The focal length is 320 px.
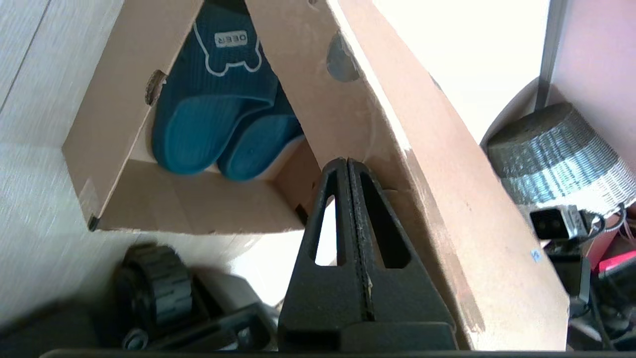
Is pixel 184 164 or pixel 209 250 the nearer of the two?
pixel 184 164

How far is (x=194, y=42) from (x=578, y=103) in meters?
1.219

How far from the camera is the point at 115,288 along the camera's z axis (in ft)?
1.596

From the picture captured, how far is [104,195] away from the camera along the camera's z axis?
0.256 metres

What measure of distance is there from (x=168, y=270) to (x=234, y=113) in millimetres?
256

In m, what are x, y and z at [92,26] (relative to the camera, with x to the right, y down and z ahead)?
(-0.192, -0.133, 0.274)

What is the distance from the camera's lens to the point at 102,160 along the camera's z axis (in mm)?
267

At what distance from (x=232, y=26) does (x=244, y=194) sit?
0.776ft

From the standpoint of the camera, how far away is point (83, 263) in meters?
0.446

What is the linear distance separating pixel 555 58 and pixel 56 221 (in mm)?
1275

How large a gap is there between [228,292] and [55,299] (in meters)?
0.248

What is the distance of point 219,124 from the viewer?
38.4cm

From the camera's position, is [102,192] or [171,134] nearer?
[102,192]

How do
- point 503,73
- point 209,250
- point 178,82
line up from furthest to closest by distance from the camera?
point 503,73 > point 209,250 > point 178,82

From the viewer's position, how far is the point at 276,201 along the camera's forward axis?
0.521 m

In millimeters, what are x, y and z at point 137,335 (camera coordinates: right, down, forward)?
(-207, 176, 369)

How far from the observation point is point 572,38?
884 mm

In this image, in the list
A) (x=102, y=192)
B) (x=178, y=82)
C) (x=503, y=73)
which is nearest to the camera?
(x=102, y=192)

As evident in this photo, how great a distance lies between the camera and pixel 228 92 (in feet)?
1.133

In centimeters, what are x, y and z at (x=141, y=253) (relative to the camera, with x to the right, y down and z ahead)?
(-25.6, 10.4, 46.9)

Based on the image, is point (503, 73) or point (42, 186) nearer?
point (42, 186)

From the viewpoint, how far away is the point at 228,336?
446 millimetres

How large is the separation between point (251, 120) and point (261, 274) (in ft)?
1.732
